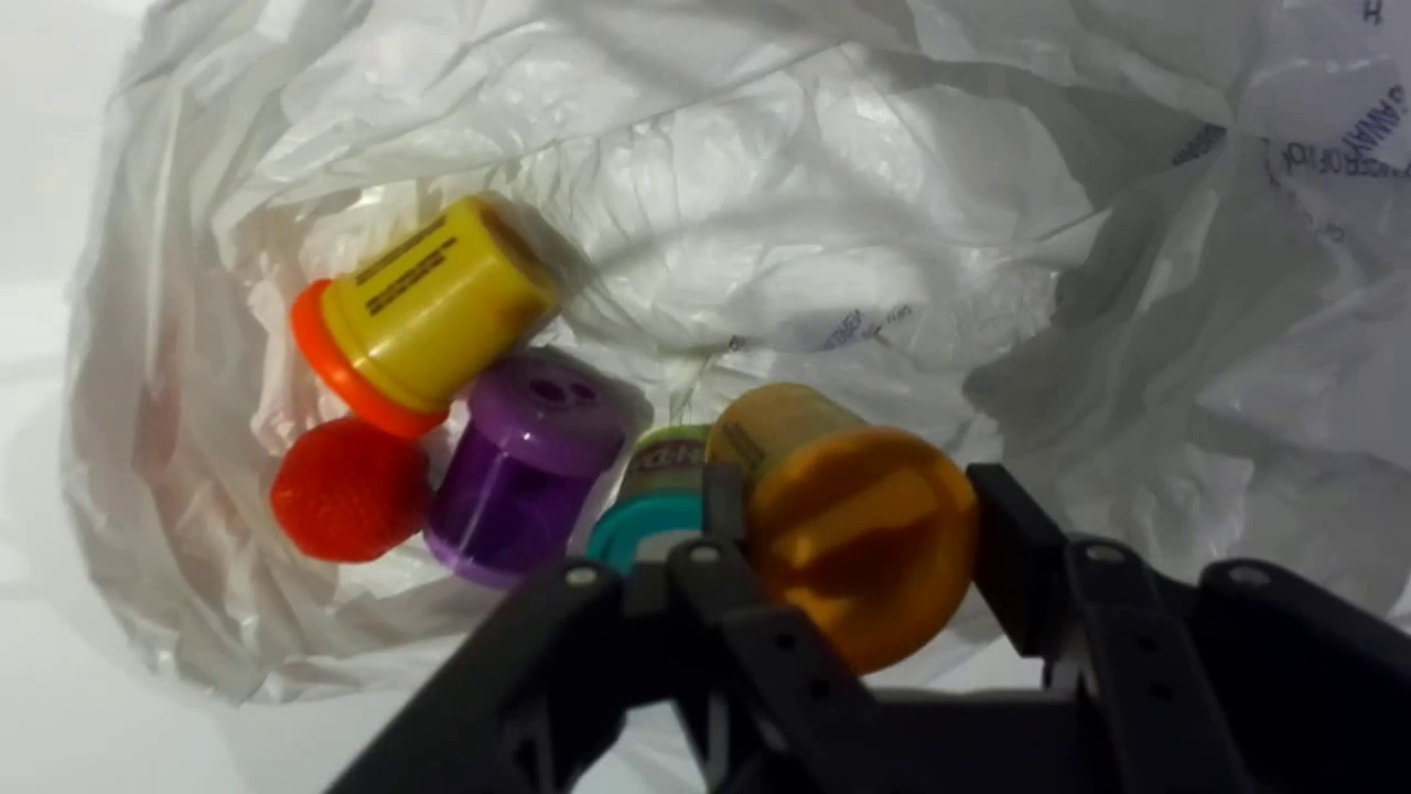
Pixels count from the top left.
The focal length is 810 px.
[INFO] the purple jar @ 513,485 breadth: 4.2 cm.
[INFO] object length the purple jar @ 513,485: 7.1 cm.
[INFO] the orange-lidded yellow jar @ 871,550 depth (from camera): 15.2 cm.
